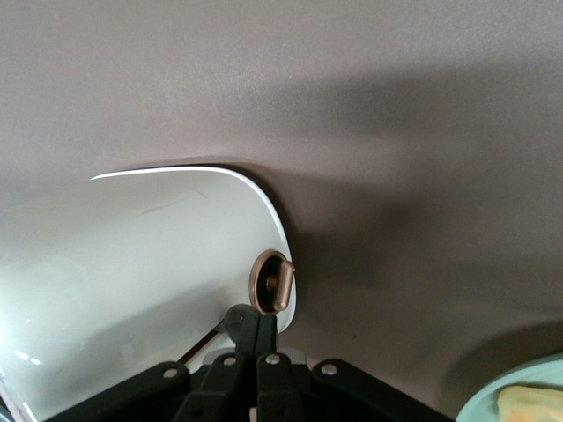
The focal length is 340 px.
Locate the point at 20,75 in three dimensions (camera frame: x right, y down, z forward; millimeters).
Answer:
(-267, -139, 348)

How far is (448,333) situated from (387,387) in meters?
0.129

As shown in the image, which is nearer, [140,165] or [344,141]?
[344,141]

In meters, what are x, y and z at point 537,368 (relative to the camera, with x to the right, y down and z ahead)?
(0.130, 0.080, 0.169)

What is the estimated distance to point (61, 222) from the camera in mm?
160

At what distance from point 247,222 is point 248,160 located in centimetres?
5.5

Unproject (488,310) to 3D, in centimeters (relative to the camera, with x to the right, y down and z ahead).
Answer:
(11.4, 5.5, 18.4)

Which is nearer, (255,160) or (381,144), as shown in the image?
(381,144)

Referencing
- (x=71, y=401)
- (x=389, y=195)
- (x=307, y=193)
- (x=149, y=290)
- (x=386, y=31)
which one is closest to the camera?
(x=71, y=401)

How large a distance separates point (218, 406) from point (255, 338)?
0.047 m

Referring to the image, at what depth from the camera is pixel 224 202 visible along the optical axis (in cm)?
19.6

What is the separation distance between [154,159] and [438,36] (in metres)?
0.223

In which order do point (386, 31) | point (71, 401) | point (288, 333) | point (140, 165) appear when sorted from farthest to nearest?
point (140, 165), point (288, 333), point (386, 31), point (71, 401)

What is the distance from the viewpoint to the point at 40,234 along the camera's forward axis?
148mm

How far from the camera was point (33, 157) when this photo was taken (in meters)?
0.392

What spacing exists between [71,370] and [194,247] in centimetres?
6.9

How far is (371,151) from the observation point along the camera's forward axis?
7.43 inches

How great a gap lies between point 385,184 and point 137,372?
0.151m

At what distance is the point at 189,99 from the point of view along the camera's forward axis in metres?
0.243

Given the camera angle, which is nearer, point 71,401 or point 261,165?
point 71,401

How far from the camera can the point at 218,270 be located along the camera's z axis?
17.2 centimetres

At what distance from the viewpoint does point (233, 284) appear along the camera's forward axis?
0.586 ft

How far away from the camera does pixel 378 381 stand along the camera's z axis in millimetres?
98
